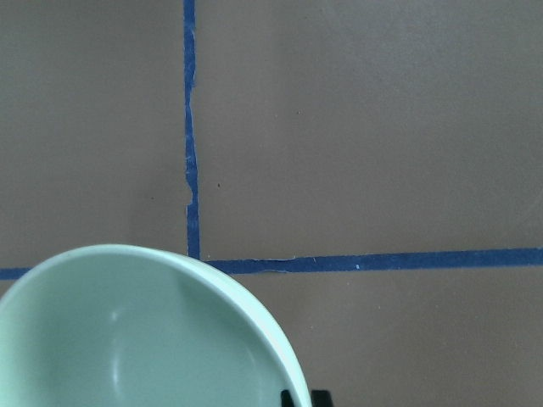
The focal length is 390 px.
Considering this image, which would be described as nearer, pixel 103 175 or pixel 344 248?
pixel 344 248

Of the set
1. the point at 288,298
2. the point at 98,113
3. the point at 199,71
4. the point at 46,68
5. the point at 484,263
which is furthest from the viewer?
the point at 46,68

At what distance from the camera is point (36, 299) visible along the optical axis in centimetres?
18.8

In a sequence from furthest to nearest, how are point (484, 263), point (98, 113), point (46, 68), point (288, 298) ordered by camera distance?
point (46, 68)
point (98, 113)
point (288, 298)
point (484, 263)

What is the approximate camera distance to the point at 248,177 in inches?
10.77

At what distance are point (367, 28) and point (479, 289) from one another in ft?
0.58

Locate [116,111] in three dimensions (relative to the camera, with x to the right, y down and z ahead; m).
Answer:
(-0.124, -0.072, 0.311)

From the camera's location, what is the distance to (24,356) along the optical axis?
0.608 feet

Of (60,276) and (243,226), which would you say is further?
(243,226)

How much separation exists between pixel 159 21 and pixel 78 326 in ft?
0.76

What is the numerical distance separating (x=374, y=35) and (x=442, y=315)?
0.18m

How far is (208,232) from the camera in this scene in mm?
279

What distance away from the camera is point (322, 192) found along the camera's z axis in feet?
0.84

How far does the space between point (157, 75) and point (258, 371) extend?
8.99 inches

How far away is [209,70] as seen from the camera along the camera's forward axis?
289 millimetres

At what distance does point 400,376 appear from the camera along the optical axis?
0.23 metres

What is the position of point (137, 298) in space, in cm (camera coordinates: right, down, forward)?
(-6.6, 4.8, 19.4)

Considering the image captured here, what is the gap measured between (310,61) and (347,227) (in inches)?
4.53

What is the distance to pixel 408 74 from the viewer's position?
9.72 inches

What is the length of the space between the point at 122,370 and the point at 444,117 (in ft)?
0.75

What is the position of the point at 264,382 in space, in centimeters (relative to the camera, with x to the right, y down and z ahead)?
(-0.4, 8.6, 18.6)

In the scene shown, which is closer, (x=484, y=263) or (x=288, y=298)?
(x=484, y=263)

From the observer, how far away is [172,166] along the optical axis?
11.50 inches
